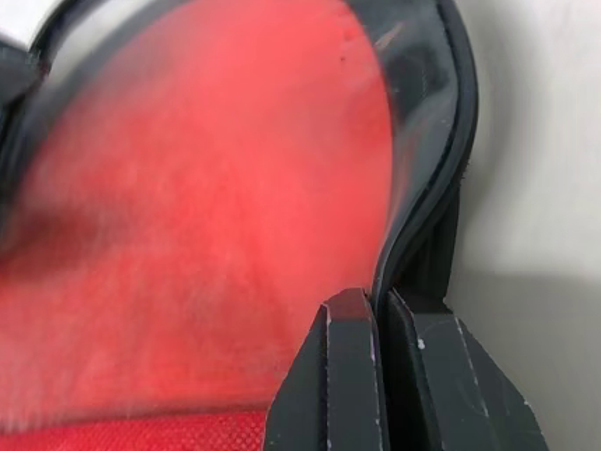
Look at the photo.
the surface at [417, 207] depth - 9.5 cm
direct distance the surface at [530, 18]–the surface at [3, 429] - 17.4 cm
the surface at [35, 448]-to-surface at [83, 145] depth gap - 5.3 cm
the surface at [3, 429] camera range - 15.0 cm
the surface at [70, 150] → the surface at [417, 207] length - 13.6 cm
